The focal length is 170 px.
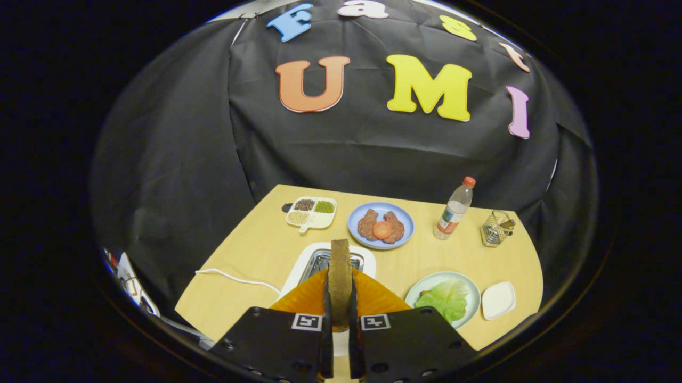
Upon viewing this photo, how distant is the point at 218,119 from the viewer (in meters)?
0.536

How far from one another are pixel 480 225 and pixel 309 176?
0.791m

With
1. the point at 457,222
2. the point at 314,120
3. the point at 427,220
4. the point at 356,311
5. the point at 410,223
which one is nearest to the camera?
the point at 356,311

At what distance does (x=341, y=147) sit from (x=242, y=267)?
0.623 meters

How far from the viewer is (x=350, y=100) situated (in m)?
0.591

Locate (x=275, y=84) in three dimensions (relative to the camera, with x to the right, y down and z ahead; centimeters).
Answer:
(-31.4, -56.5, 55.3)

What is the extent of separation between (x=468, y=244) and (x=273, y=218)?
659 mm

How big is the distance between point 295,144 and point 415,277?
0.721m

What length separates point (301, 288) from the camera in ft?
0.318

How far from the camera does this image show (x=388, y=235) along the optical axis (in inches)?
18.13

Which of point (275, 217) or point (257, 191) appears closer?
point (275, 217)

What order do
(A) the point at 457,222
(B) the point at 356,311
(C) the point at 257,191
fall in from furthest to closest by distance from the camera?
(C) the point at 257,191 > (A) the point at 457,222 > (B) the point at 356,311

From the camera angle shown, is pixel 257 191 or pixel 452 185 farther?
pixel 257 191

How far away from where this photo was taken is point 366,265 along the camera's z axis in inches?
8.41

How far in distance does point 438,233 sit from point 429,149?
40.8 cm

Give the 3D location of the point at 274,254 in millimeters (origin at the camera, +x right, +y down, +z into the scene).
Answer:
(-188, 179, 401)

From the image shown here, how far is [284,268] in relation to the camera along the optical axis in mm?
364

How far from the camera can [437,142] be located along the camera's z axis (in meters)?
0.620

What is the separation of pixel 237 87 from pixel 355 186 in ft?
2.736

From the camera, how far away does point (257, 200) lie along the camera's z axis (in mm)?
883

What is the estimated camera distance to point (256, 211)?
559 millimetres

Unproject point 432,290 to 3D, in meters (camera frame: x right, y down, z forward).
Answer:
(0.196, 0.249, 0.292)

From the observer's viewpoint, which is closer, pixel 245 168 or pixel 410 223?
pixel 410 223
